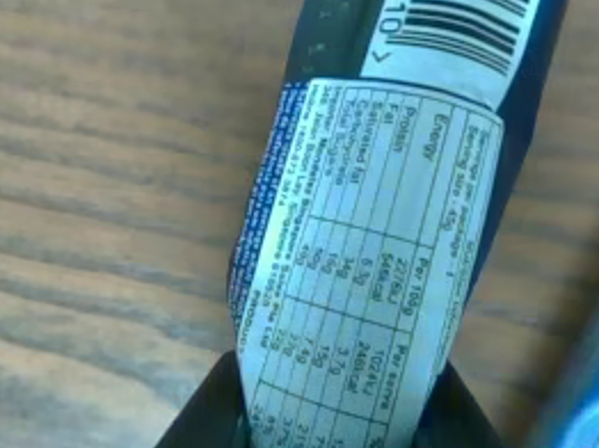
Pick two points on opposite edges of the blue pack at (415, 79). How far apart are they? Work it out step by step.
Real size ≈ 2.8 cm
Edge pixels: (294, 39), (532, 119)
Size in pixels = √((532 - 294)² + (119 - 39)²) = 251 px
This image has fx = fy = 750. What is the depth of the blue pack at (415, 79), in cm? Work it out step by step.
Depth = focal length × real size / size in pixels = 750 × 2.8 / 251 = 8.4 cm
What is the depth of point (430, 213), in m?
0.07
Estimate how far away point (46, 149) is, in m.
0.19
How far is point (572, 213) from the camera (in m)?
0.18
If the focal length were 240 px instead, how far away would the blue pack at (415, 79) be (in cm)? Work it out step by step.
Depth = focal length × real size / size in pixels = 240 × 2.8 / 251 = 2.7 cm
